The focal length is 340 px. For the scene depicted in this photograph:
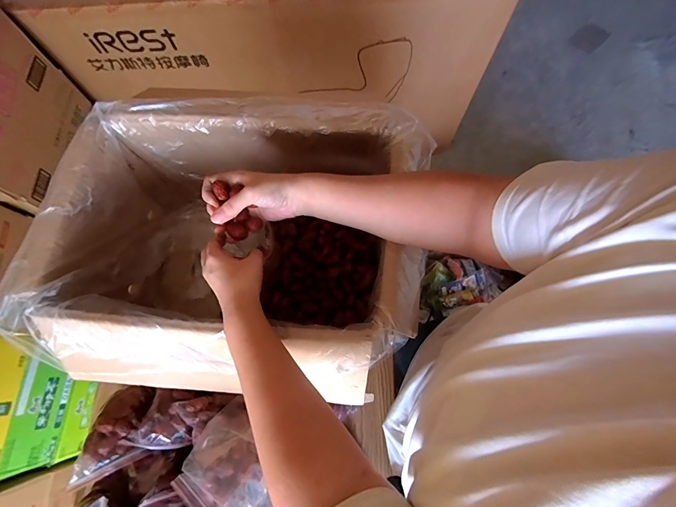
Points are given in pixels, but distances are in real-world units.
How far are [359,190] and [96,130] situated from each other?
1.359ft

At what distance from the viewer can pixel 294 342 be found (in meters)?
0.407

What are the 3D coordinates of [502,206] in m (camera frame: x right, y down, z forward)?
(0.161, -0.046, 0.335)

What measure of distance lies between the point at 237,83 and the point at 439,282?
94.2 centimetres

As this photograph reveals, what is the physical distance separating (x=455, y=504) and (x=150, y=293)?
0.661 meters

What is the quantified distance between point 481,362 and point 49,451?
139.0 cm

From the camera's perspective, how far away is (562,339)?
219mm

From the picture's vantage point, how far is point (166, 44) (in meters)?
0.992

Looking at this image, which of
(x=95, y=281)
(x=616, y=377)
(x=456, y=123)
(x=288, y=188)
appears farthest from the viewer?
(x=456, y=123)

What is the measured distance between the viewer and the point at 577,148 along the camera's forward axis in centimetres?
166.8

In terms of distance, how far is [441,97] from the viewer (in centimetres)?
124.8

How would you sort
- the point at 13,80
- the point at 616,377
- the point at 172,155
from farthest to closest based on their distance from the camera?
the point at 13,80 > the point at 172,155 > the point at 616,377

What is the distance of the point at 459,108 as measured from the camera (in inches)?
51.09

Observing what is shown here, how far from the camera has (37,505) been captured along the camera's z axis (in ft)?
3.340

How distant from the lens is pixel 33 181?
0.948 m

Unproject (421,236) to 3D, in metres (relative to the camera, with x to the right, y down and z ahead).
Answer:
(0.101, -0.021, 0.412)

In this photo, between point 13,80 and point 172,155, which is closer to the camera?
point 172,155

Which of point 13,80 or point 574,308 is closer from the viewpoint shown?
point 574,308

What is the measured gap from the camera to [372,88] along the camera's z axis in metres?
1.163

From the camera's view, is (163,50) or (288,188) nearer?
(288,188)

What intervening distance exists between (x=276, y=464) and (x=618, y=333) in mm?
263

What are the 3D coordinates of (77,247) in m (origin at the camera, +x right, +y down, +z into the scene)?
(-0.375, -0.008, 0.484)

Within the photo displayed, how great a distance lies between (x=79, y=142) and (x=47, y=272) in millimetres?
197
